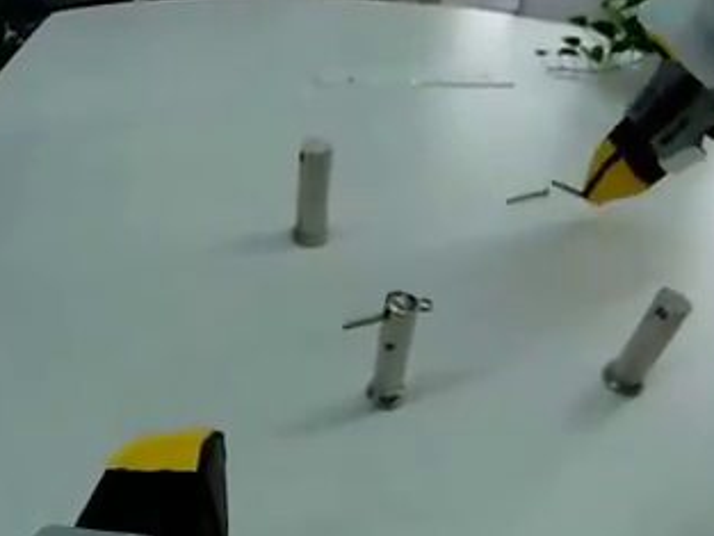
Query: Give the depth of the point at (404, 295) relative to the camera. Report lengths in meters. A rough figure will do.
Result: Its depth is about 0.19m.
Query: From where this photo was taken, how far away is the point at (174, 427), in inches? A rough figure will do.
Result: Around 8in.
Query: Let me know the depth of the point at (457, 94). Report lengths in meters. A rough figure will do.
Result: Roughly 0.57m.
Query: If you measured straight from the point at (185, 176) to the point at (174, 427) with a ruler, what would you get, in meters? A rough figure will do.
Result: 0.21m
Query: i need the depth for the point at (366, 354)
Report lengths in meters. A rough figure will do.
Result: The point at (366, 354) sits about 0.25m away.
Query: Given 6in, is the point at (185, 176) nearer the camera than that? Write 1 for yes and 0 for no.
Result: 0
